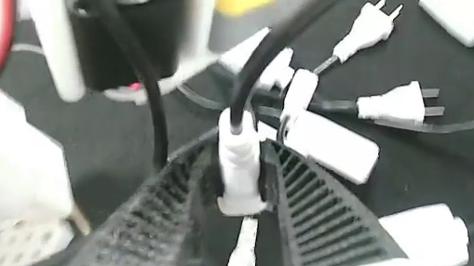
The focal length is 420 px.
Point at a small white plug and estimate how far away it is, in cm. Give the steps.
Location: (372, 28)
Edges: (353, 21), (380, 40)
Span in pixels = √((380 - 353)² + (40 - 21)²) = 33 px
True span ≈ 2.2 cm
Depth = focal length × true span / span in pixels = 420 × 2.2 / 33 = 28.0 cm
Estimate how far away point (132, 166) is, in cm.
25.3
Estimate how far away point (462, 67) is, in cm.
27.9
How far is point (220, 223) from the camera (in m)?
0.238
